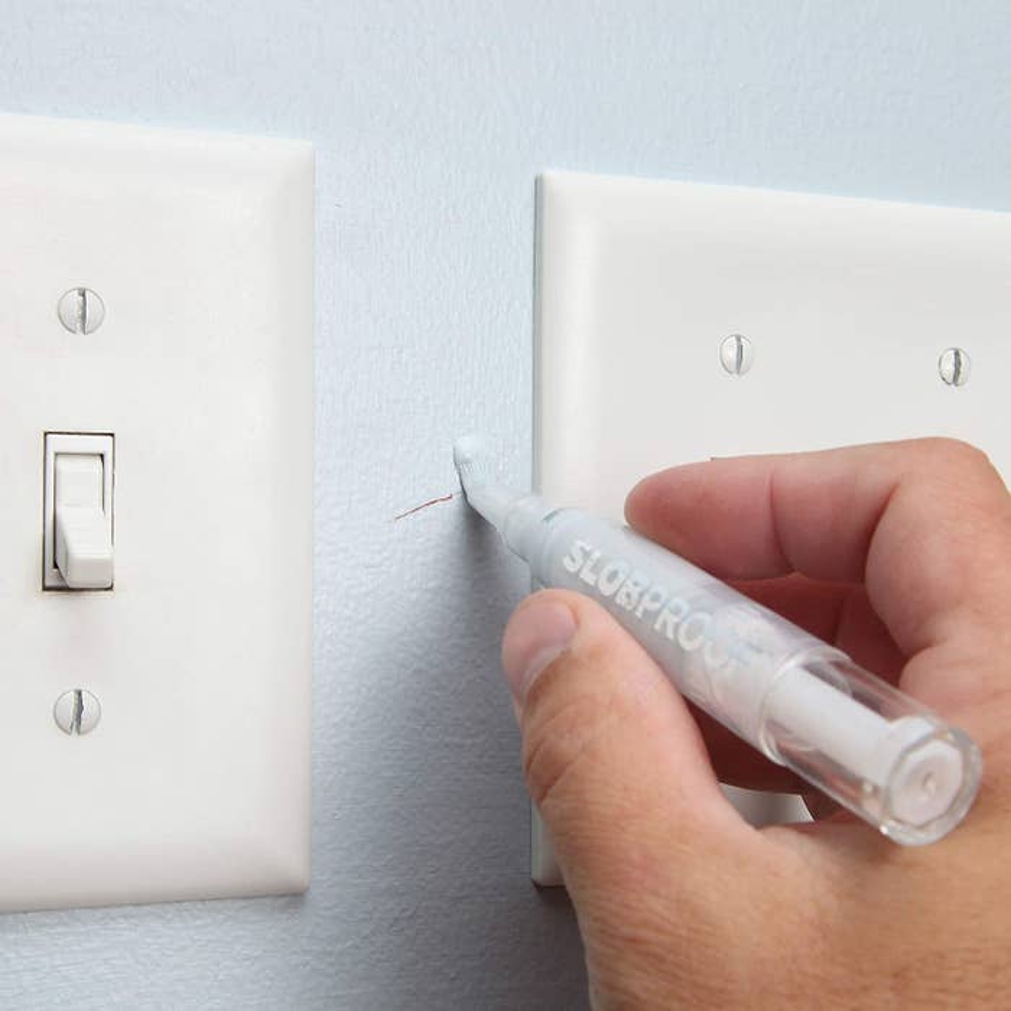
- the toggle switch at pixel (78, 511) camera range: 29 cm.
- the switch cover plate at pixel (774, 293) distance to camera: 33 cm.
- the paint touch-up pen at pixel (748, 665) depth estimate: 25 cm.
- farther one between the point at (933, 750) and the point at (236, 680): The point at (236, 680).
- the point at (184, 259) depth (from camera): 30 cm.
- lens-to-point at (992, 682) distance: 25 cm.
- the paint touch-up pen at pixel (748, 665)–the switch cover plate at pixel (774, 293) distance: 10 cm.
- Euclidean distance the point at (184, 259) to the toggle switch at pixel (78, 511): 4 cm.
